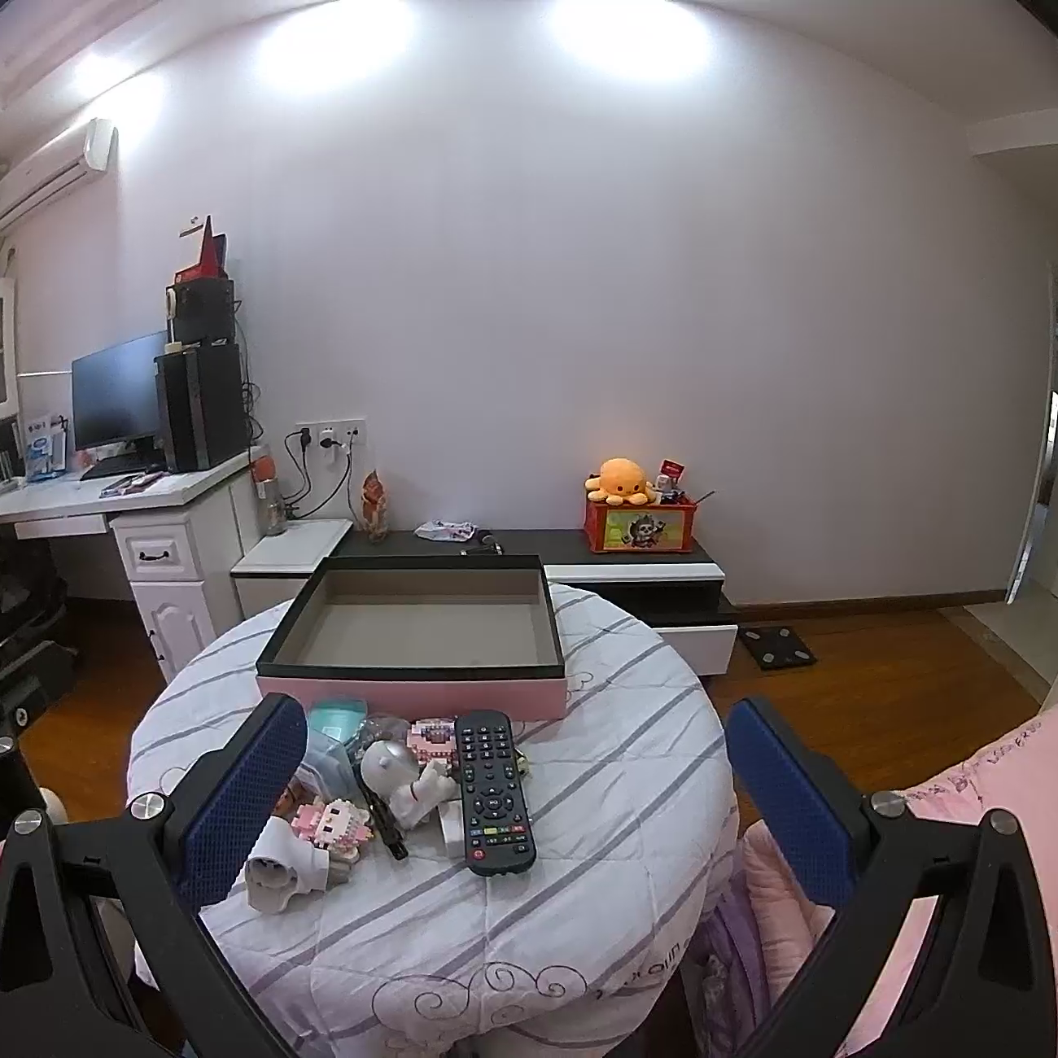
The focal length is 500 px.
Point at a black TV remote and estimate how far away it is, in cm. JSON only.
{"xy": [497, 828], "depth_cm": 29.5}
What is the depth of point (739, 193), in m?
1.266
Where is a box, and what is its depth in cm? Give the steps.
Location: (655, 526)
Opposite edges: (584, 525), (692, 525)
Apparent size = 692 − 584 = 108 px
Real size ≈ 34.2 cm
Distance from the camera = focal length × real size ÷ apparent size = 500 × 34.2 ÷ 108 = 158.3 cm
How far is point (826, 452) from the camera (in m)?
1.635
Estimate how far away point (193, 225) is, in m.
1.046
